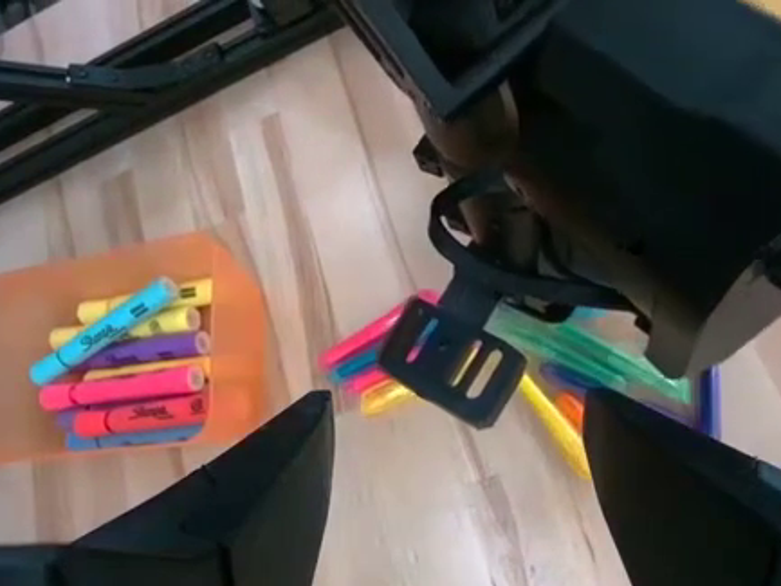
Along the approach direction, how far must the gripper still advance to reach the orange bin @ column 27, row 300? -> 29.7 cm.
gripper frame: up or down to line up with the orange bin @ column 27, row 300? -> Down.
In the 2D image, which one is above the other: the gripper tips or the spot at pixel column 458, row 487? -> The gripper tips.
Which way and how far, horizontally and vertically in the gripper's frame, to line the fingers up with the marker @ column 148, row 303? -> 18.6 cm left / 7.0 cm down.
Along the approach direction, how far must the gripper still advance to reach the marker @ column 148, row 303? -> 26.8 cm.
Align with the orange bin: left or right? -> Left.
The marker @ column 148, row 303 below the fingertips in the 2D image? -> No.
